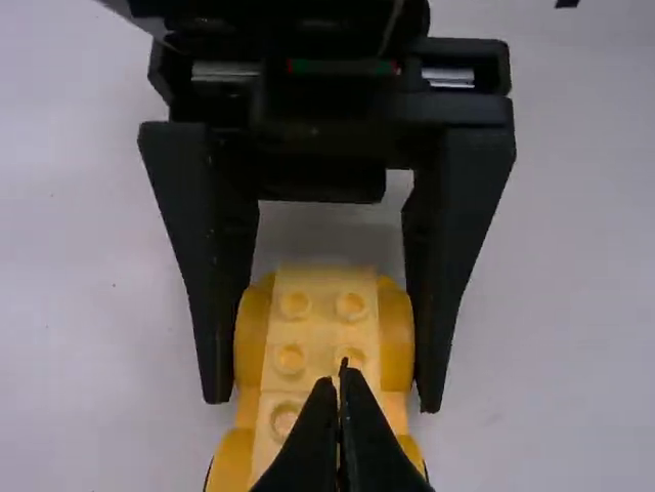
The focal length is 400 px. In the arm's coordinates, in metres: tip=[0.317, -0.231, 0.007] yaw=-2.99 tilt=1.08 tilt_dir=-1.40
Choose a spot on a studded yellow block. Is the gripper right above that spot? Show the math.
Studded yellow block: pixel (305, 318)
Where the gripper would land: (344, 434)
Offset right in the image ~ -0.010 m
Offset up in the image ~ 0.022 m
Image right, in the arm's axes = (cos(yaw), sin(yaw)) = (cos(-2.99), sin(-2.99)) = (-0.989, -0.151)
Image up, in the arm's axes = (-sin(yaw), cos(yaw)) = (0.151, -0.989)
Move = offset right * image right + offset up * image up = -0.010 * (-0.989, -0.151) + 0.022 * (0.151, -0.989) = (0.013, -0.020) m
Target = tip + move = (0.317, -0.231) + (0.013, -0.020) = (0.330, -0.251) m
Distance to move = sqrt(0.013**2 + (-0.020)**2) = 0.024 m
Lined up (within 0.02 m)? 0.024 >= 0.02, so no
